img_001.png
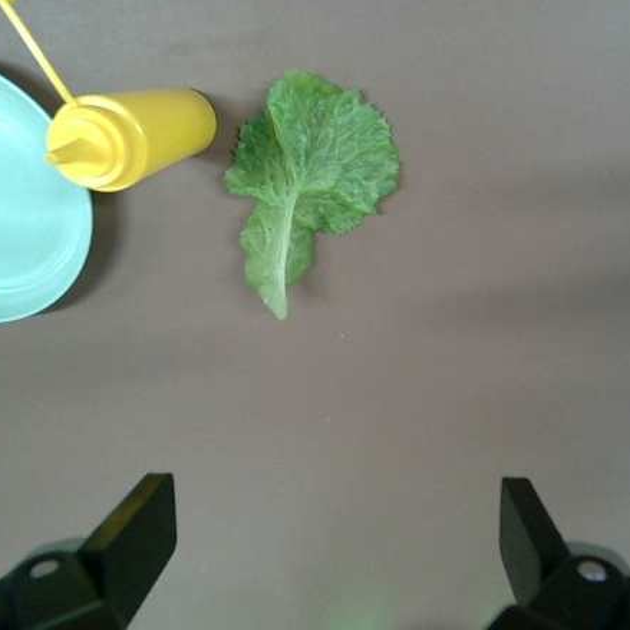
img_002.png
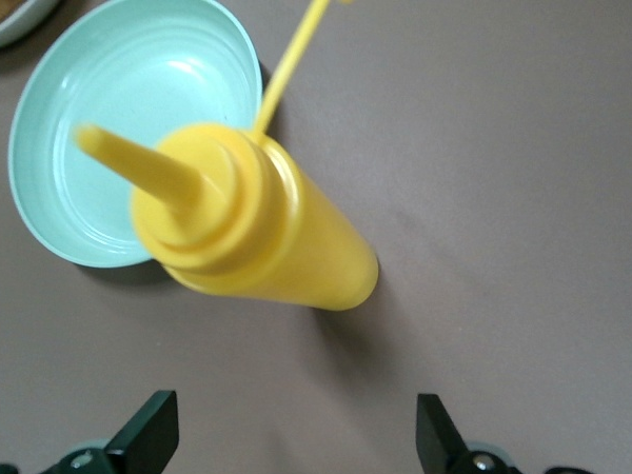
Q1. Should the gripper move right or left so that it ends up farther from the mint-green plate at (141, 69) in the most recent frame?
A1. right

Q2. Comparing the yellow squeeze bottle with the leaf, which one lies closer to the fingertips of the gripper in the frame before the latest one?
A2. yellow squeeze bottle

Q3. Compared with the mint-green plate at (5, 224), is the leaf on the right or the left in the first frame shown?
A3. right

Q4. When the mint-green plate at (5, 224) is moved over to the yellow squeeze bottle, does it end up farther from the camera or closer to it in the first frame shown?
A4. closer

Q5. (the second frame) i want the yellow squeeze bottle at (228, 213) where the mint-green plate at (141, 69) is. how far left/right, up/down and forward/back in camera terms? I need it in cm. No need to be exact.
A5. left: 12, up: 13 and forward: 21

